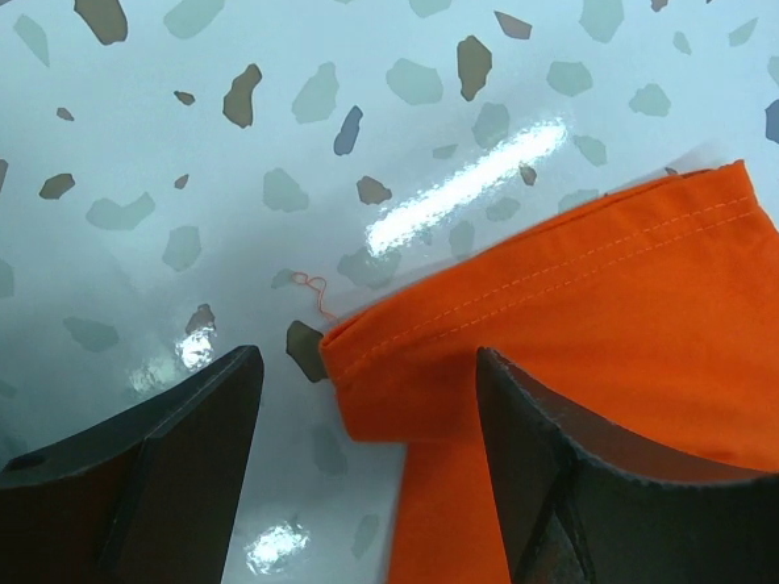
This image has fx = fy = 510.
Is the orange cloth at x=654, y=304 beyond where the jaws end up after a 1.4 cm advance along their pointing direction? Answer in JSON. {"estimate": true}
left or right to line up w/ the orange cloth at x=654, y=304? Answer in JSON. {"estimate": "right"}
